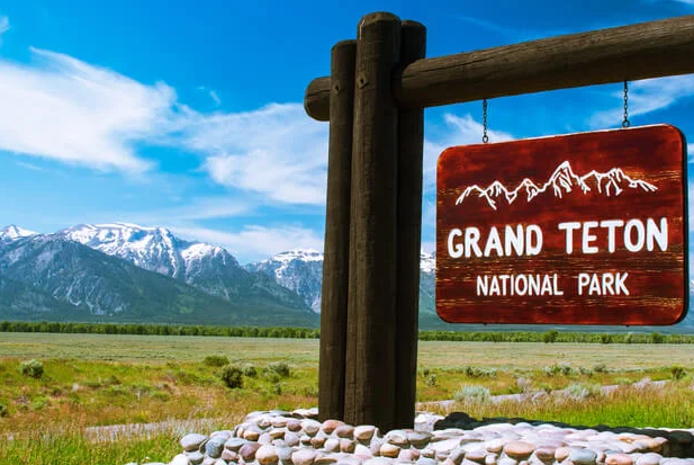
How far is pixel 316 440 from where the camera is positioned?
7459mm

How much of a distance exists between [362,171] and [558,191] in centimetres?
183

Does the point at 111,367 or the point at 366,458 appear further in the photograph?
the point at 111,367

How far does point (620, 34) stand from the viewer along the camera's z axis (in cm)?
655

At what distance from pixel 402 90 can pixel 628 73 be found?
6.81 ft

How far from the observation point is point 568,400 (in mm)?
15772

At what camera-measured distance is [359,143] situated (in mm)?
7726

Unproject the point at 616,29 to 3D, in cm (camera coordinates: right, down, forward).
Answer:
(221, -166, 660)

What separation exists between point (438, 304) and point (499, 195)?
4.03 feet

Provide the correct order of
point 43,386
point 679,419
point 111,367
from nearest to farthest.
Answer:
1. point 679,419
2. point 43,386
3. point 111,367

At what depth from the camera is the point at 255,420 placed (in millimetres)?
8135

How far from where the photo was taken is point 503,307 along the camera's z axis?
23.5 feet

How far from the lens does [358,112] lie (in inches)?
307

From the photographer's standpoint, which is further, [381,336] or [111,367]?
[111,367]

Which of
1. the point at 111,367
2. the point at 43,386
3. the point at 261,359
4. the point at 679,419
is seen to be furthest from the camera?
the point at 261,359

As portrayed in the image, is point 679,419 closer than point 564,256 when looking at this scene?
No

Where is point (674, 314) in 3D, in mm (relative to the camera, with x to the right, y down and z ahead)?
(2575, 645, 6279)

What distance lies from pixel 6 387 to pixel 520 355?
53983mm

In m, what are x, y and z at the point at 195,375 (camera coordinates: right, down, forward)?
(-6.28, 5.94, 34.52)

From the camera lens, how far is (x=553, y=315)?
675 cm

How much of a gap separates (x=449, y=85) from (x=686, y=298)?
9.18 ft

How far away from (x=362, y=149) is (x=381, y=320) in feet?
5.26

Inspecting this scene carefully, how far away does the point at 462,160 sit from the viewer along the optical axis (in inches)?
298
